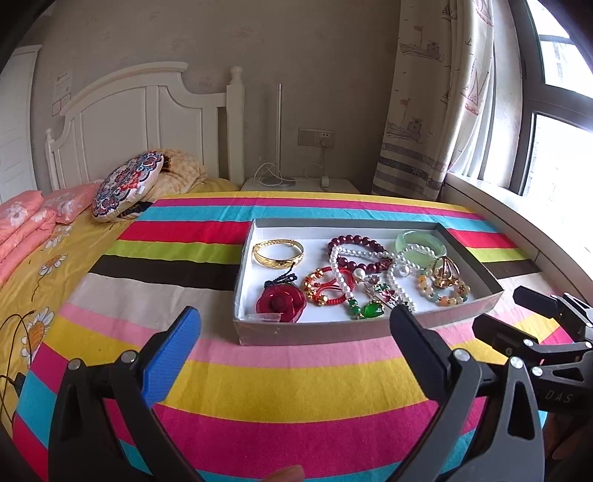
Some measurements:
Which is the more distant of the spot at (169,222) and the spot at (267,80)? spot at (267,80)
Tell me the distance from the viewpoint to the spot at (444,318). Answer in centimetres. Digits only. 17.9
Please report the distance between the lens and the spot at (398,91). Answer in centimetres. Digits only. 68.9
Tell me the distance between the spot at (267,168) and the spot at (398,91). Answer in centimetres. Digits only. 67.8
Please report the distance between the lens and the spot at (440,288). Answer in centimetres. Digits only. 23.0
